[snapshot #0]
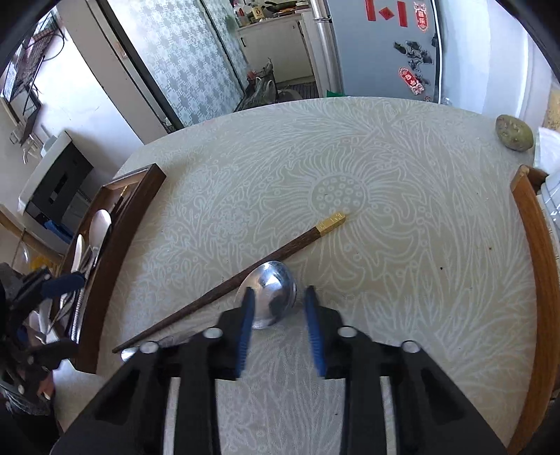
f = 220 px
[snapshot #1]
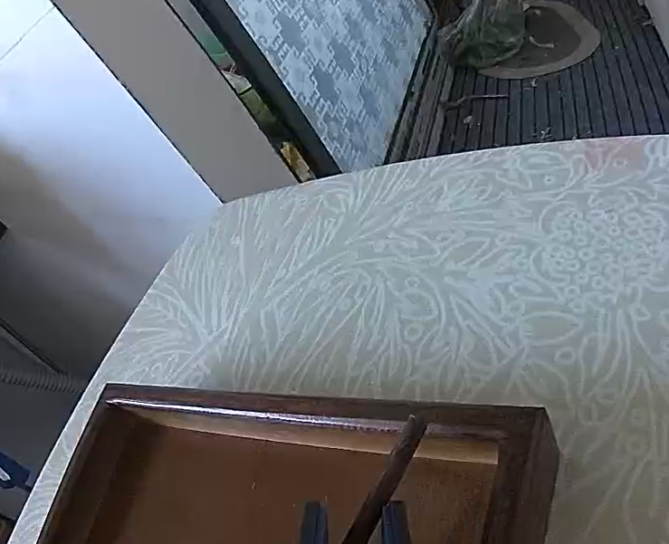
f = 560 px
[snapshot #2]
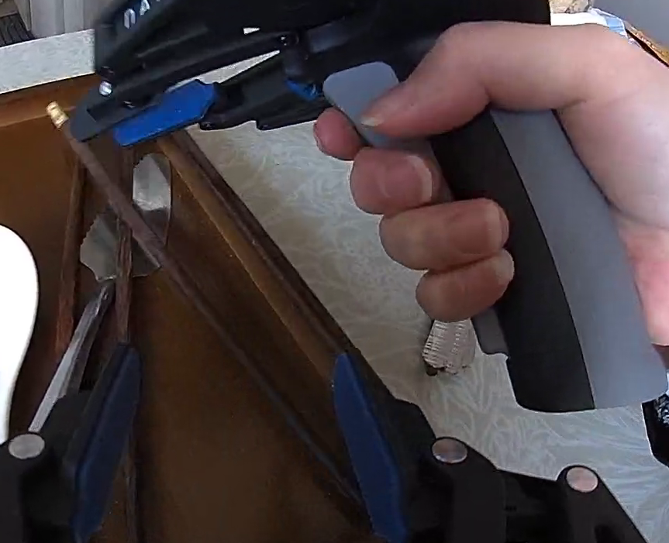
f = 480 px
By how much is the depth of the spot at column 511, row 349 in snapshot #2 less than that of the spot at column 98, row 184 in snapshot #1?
20.6 in
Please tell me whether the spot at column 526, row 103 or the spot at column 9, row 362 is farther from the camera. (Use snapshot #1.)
The spot at column 526, row 103
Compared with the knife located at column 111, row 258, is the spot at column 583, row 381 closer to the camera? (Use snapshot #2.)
Yep
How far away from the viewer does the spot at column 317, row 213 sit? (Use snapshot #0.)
Approximately 6.4 in
